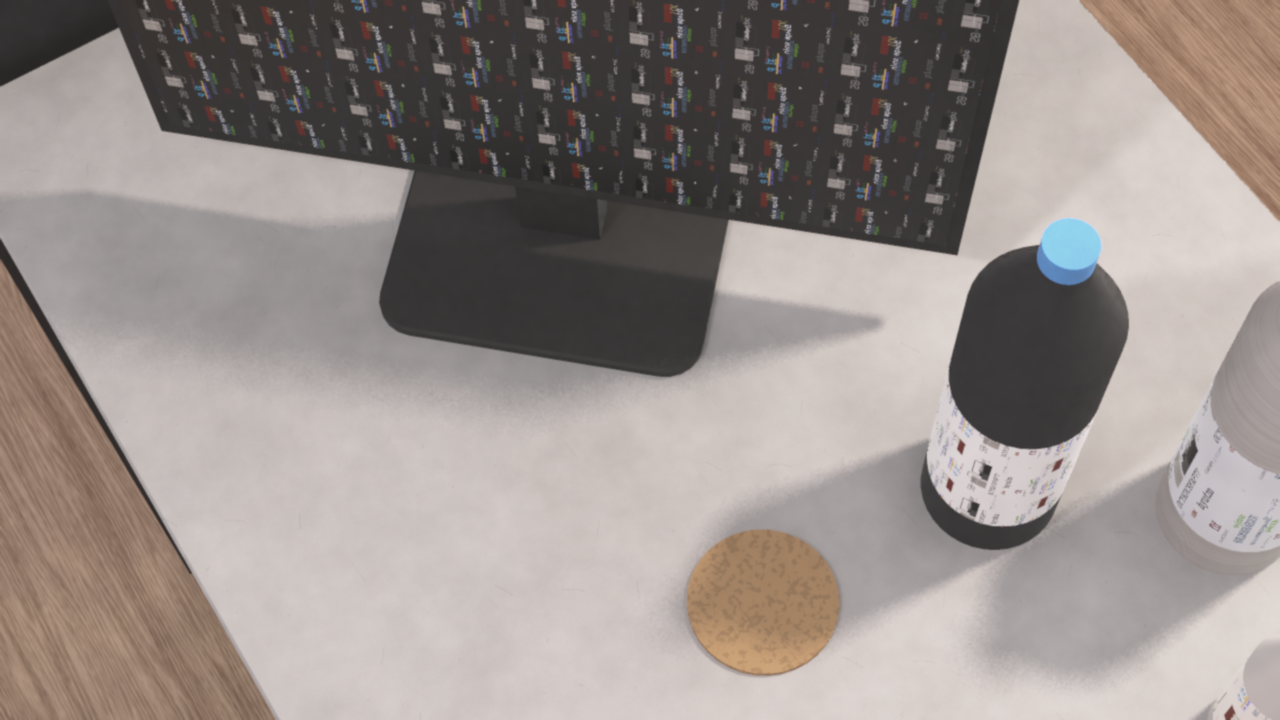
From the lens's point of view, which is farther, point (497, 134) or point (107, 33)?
point (107, 33)

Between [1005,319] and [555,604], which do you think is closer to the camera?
[1005,319]

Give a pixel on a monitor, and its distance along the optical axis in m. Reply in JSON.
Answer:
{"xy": [592, 133], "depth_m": 1.257}

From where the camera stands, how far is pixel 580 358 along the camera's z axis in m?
1.355

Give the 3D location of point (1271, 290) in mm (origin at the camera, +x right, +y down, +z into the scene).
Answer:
(340, -37, 1107)

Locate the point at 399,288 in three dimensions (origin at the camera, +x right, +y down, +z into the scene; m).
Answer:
(-0.161, -0.048, 1.380)

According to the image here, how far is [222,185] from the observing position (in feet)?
4.693

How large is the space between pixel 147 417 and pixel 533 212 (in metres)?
0.288

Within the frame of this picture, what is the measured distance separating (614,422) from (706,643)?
6.43 inches

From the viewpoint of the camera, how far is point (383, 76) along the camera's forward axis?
1245mm

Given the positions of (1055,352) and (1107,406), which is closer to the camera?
(1055,352)

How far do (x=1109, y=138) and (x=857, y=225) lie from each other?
247 millimetres

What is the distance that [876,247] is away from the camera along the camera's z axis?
1.399 metres

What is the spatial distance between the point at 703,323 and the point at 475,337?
151 mm

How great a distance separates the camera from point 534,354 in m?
1.362

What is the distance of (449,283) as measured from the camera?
1.381m

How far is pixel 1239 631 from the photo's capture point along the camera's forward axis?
127.2 cm

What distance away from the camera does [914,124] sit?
46.55 inches
